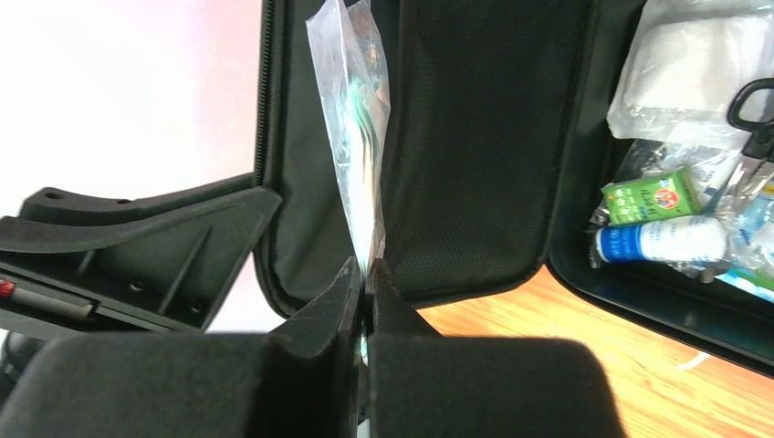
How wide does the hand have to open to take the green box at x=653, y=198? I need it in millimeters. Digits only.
34
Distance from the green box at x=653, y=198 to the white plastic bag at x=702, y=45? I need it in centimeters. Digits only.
10.9
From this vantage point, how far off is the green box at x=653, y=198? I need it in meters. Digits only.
0.295
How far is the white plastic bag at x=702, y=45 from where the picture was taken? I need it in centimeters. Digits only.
26.7
